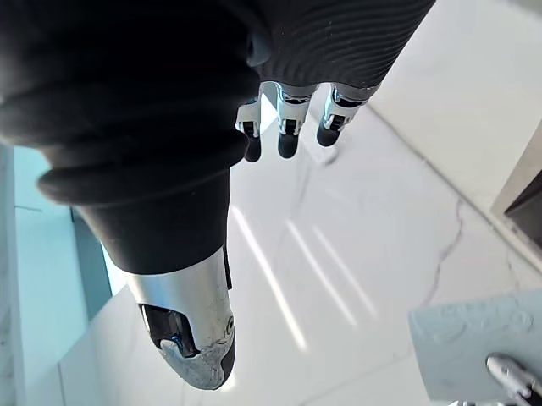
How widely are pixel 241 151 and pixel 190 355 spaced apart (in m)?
0.059

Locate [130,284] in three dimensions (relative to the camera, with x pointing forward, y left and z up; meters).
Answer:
(0.067, 0.035, -0.019)

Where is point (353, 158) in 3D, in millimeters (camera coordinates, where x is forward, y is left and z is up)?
(726, -255, 152)

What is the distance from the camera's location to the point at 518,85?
0.379 metres

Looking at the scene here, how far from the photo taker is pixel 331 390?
67.1cm

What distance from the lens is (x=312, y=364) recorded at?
0.707m

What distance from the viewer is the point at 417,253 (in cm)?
62.1

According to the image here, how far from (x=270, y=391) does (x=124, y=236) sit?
889 mm

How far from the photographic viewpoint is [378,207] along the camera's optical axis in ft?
2.224

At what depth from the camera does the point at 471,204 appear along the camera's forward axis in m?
0.574

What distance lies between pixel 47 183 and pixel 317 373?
809 millimetres

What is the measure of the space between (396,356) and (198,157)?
0.745 metres

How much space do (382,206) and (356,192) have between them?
0.077m

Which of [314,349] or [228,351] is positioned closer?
[228,351]

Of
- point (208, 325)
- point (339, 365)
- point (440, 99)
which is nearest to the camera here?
point (208, 325)

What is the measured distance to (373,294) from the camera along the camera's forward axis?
0.661 metres

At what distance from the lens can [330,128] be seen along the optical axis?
0.165 metres

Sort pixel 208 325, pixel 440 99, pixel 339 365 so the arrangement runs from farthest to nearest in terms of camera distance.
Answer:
pixel 339 365 → pixel 440 99 → pixel 208 325

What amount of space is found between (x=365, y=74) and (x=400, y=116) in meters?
0.654

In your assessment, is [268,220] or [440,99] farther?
[268,220]

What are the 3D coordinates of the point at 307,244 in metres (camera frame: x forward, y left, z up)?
(0.769, -0.133, -0.096)

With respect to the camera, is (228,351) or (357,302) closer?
(228,351)

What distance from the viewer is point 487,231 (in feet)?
1.817
